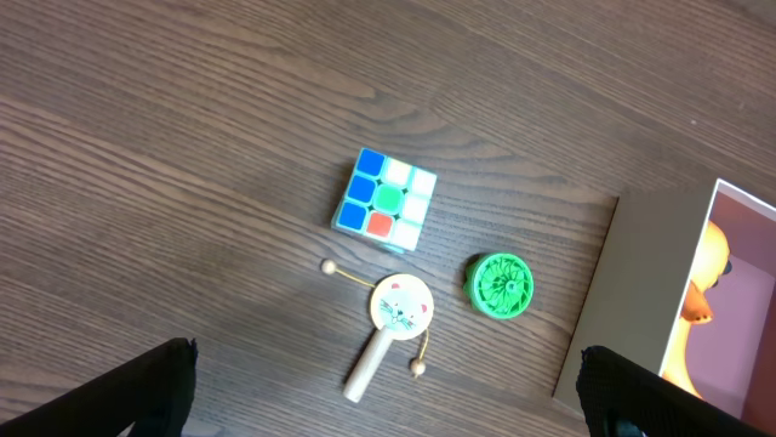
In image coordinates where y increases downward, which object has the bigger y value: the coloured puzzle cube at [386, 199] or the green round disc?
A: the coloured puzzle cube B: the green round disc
B
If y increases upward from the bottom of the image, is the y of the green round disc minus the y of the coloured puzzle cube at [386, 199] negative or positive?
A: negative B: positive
A
